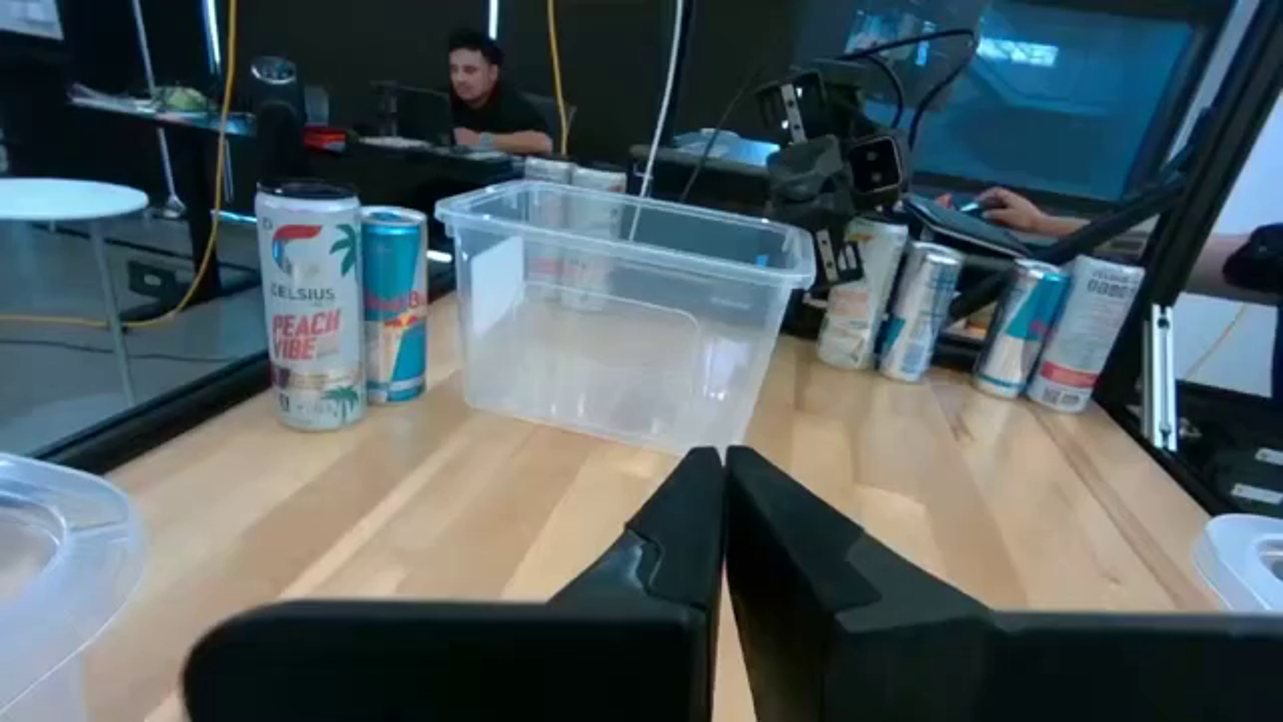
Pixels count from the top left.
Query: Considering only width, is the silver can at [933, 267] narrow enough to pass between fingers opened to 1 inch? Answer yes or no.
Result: No.
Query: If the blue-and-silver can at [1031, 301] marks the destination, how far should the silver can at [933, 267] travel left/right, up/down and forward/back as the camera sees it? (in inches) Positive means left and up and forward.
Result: (-3.9, -1.3, 0.2)
